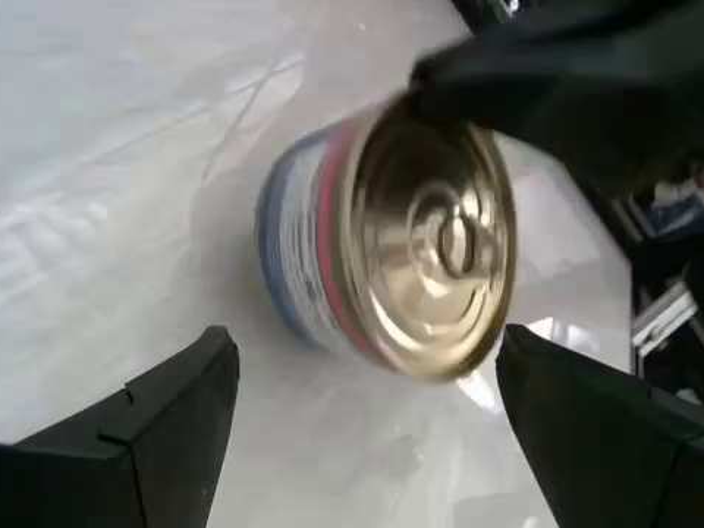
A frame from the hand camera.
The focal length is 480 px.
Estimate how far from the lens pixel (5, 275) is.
The distance between the camera and pixel (5, 275) comes out to 11 cm.

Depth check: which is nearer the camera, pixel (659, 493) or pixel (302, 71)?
Weighing pixel (659, 493) against pixel (302, 71) for camera distance, the nearer is pixel (659, 493).

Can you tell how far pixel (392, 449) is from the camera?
The distance between the lens and pixel (392, 449) is 18 cm.

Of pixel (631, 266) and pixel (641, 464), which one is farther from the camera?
From the camera's viewpoint, the farther of pixel (641, 464) and pixel (631, 266) is pixel (631, 266).

